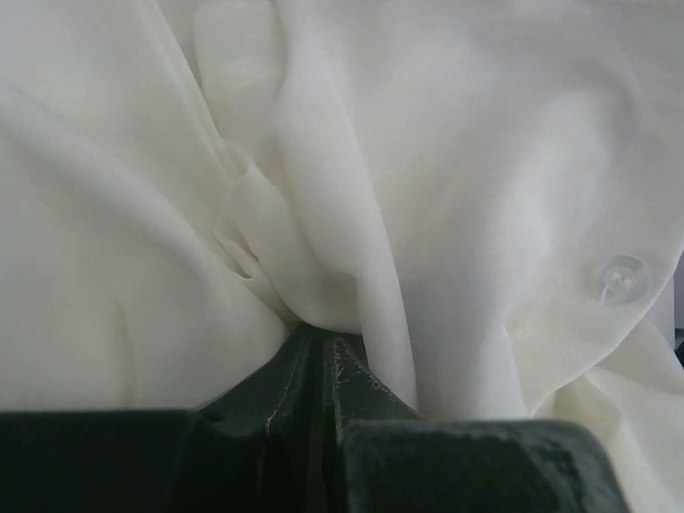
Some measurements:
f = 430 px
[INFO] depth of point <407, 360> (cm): 12.7
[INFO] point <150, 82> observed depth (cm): 12.8
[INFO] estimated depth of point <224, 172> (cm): 13.0
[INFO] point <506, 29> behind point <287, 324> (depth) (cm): 2.4
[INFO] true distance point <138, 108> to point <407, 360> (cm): 10.9
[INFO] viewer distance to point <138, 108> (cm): 12.7
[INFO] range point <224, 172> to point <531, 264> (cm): 10.8
